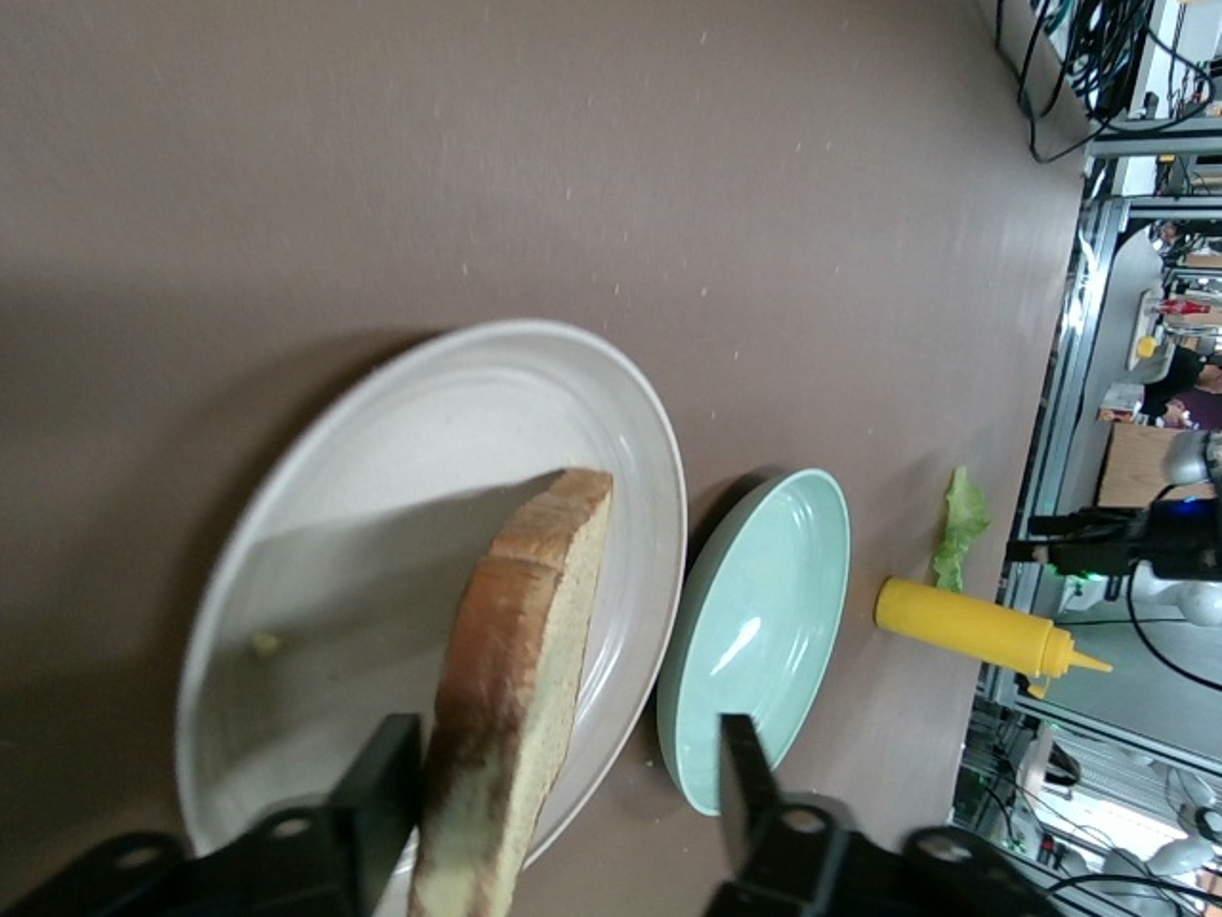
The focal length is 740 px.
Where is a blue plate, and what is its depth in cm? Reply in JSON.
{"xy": [760, 602], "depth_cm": 44.6}
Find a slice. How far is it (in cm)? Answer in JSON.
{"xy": [510, 677], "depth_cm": 14.6}
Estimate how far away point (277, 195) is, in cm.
18.0
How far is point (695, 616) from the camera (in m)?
0.36
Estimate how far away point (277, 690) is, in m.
0.19
